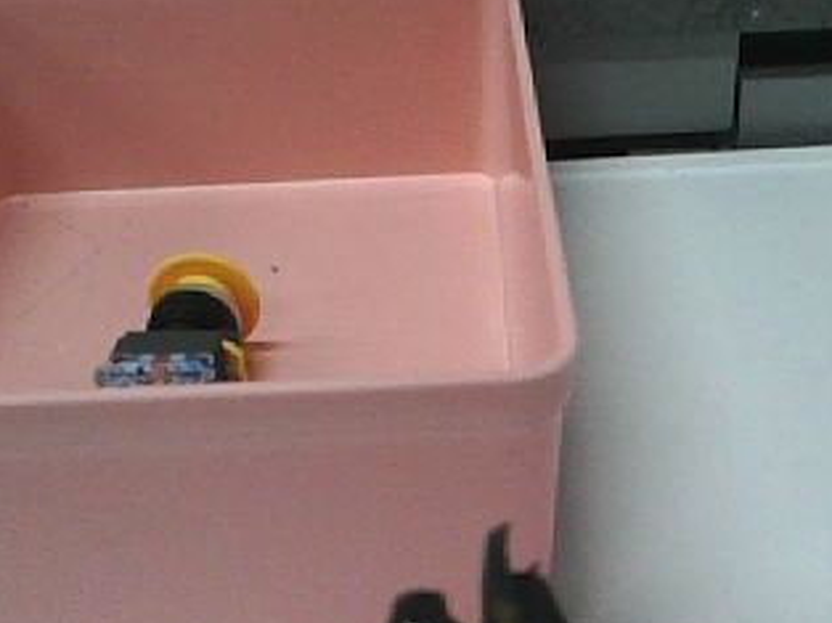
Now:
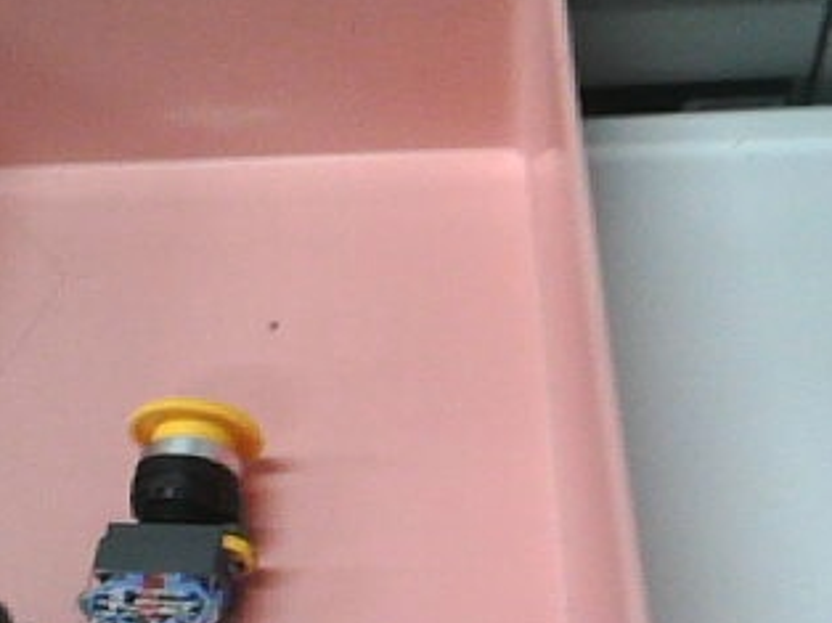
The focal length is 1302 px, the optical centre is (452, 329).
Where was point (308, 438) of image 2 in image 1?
[298, 330]
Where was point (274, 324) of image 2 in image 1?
[275, 269]
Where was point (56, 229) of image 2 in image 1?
[96, 224]
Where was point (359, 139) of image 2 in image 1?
[354, 161]
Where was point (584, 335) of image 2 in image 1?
[522, 128]
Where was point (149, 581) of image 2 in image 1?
[158, 359]
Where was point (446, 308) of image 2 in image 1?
[424, 258]
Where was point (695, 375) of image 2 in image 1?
[637, 291]
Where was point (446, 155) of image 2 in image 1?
[427, 177]
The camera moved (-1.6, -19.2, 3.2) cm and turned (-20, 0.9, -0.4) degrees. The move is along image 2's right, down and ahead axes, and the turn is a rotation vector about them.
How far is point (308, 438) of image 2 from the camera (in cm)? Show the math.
Same point in image 1: (298, 330)
Lens distortion: small
Without the rotation = (298, 330) rotated by (20, -0.9, 0.4) degrees = (268, -146)
Disparity in y = -146 - 438 = -584 px
Pixels from centre = -146 - 329 = -475 px
Depth = (focal length · move down - pixels from centre · move ahead) / disparity = (1302 · (-19.2) - (-475) · 3.2) / (-584) = (-24998.4 - (-1520)) / (-584) = -23478.4 / (-584) = 40.2 cm
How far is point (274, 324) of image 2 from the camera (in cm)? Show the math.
Same point in image 1: (275, 269)
Lens distortion: small
Without the rotation = (275, 269) rotated by (20, -0.9, 0.4) degrees = (241, -216)
Disparity in y = -216 - 324 = -540 px
Pixels from centre = -216 - 329 = -545 px
Depth = (focal length · move down - pixels from centre · move ahead) / disparity = (1302 · (-19.2) - (-545) · 3.2) / (-540) = (-24998.4 - (-1744)) / (-540) = -23254.4 / (-540) = 43.1 cm
